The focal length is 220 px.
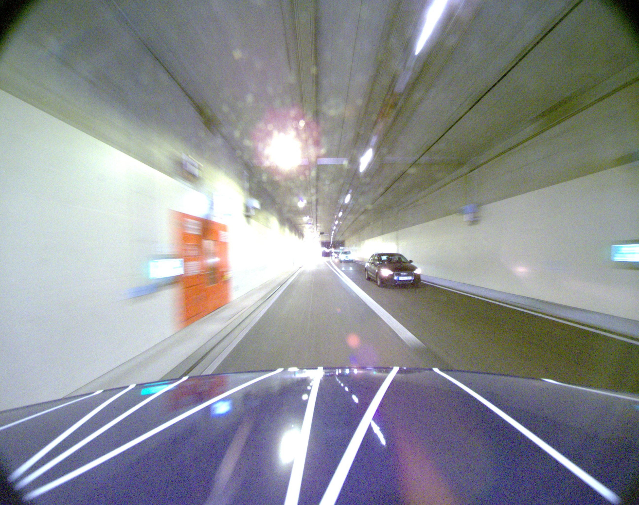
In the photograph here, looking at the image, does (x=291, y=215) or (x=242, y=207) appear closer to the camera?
(x=242, y=207)

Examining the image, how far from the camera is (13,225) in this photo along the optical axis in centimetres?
209

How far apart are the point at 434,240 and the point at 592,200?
6.90 m

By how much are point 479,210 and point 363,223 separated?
65.3 feet

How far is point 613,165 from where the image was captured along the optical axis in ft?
14.8

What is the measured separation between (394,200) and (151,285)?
14.4 metres

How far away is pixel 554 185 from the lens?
5.63 m

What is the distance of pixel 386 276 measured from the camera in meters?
9.49

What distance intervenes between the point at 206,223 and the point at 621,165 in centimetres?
894

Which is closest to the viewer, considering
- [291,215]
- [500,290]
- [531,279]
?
[531,279]

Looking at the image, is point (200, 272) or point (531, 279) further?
point (531, 279)

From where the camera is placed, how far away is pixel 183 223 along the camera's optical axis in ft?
15.6

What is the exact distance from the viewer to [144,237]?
3.66 m

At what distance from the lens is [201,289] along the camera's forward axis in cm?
540

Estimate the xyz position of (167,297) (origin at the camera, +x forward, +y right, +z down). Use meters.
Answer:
(4.18, -2.86, 0.79)

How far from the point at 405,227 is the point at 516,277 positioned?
9305mm

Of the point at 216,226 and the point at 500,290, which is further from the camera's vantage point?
the point at 500,290

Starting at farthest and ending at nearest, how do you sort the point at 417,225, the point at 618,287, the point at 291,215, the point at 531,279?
the point at 291,215 → the point at 417,225 → the point at 531,279 → the point at 618,287

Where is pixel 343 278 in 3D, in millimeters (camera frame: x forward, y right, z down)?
(13771, 1370, 1419)

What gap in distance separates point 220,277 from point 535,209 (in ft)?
29.4

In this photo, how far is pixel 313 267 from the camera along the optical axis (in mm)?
23568

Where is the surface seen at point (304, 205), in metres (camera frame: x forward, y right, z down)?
(15.27, -1.08, -3.39)

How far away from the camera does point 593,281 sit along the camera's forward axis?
4.88 m
